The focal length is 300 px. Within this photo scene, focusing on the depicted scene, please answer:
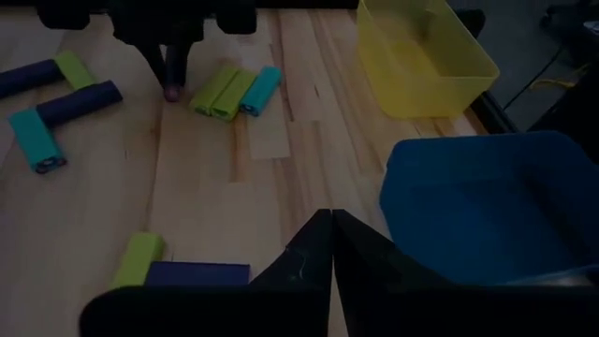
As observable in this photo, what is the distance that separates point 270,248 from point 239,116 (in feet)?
0.531

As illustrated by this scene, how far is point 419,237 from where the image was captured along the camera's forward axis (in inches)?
11.13

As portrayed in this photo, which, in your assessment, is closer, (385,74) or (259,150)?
(259,150)

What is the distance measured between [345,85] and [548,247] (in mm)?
280

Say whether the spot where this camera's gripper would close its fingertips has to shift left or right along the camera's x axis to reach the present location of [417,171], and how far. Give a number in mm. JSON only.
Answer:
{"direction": "right", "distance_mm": 101}

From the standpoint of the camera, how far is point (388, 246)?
75 millimetres

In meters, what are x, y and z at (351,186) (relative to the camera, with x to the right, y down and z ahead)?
(0.050, 0.017, 0.309)

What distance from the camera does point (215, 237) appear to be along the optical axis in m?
0.265

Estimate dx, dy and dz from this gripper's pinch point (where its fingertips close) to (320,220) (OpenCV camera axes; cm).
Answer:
(-0.5, -0.3, -1.6)

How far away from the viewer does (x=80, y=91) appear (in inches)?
12.88

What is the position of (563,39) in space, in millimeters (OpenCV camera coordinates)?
(1812, -901, 2086)

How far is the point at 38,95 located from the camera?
1.112 ft

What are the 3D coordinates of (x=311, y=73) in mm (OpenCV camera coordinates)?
(13, -129, 408)

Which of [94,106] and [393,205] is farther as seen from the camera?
[94,106]

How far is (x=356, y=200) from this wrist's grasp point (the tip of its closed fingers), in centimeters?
19.6

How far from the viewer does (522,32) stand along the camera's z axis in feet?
7.122

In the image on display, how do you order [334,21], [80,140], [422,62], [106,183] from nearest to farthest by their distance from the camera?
[106,183], [80,140], [422,62], [334,21]

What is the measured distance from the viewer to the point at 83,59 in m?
0.381

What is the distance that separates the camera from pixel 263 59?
0.416 m

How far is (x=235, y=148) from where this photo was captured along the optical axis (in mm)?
323

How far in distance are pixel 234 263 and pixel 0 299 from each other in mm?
169

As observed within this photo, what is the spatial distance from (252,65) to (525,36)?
8.290 feet

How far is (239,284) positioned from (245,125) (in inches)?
6.94

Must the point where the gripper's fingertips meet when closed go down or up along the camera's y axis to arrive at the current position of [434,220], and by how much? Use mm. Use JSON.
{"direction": "down", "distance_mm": 30}

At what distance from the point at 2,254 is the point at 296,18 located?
0.457 m

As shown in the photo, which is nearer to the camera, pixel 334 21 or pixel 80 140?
pixel 80 140

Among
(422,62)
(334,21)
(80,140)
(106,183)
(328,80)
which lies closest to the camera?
(106,183)
